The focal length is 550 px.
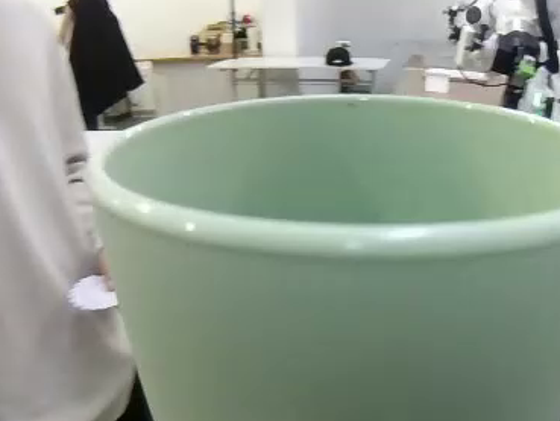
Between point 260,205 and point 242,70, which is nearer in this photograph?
point 260,205

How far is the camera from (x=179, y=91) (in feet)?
14.186

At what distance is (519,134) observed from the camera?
94 mm

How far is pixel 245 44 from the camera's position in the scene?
4.421 meters

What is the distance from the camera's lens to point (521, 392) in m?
0.057

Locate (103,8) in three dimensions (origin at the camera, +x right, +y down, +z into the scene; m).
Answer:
(-1.267, -1.447, 3.603)

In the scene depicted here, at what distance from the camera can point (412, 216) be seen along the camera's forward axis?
0.113 metres

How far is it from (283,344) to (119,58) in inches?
164.11

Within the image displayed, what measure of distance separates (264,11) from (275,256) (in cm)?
403.1

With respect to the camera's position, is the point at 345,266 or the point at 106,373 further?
the point at 106,373

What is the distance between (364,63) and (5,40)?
3.088 meters

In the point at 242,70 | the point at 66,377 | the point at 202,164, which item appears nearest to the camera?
the point at 202,164

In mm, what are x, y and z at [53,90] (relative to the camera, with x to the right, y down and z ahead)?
(-290, -157, 652)

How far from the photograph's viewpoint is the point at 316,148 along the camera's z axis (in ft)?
0.370

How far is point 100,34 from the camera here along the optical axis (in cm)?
365.7

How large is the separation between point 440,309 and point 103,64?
13.438 ft

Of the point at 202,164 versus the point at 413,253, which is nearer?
the point at 413,253

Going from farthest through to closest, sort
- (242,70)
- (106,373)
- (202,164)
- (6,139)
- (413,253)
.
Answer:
(242,70) → (106,373) → (6,139) → (202,164) → (413,253)

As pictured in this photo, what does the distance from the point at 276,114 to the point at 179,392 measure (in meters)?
0.063

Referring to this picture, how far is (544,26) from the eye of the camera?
79.1 centimetres

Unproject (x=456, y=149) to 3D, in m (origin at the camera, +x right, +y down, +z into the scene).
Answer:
(0.035, -0.013, 0.106)

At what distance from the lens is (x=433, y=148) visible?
0.109m
